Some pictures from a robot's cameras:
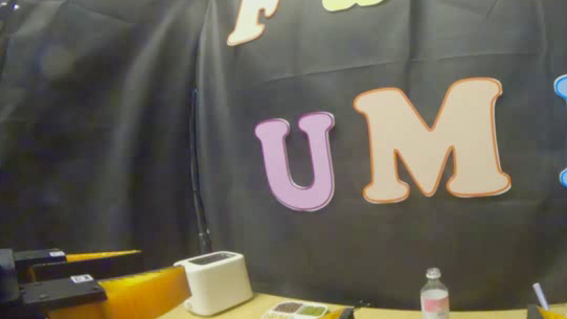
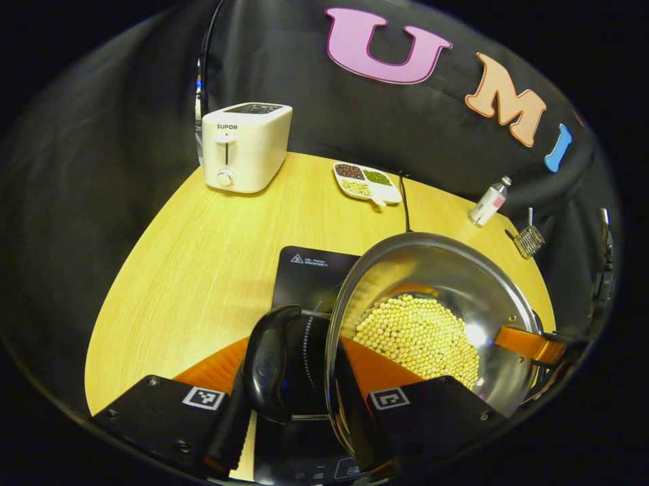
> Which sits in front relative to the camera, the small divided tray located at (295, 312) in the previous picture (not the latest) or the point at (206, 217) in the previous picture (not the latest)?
The small divided tray located at (295, 312) in the previous picture (not the latest)
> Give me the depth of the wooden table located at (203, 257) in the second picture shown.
264 mm
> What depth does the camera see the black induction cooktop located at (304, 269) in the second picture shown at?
237 mm
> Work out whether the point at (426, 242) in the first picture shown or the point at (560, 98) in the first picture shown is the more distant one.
The point at (426, 242) in the first picture shown
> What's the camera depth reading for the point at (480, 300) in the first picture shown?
685 mm
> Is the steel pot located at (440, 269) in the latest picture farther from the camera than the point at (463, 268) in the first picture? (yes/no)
No
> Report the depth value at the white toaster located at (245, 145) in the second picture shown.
290 mm
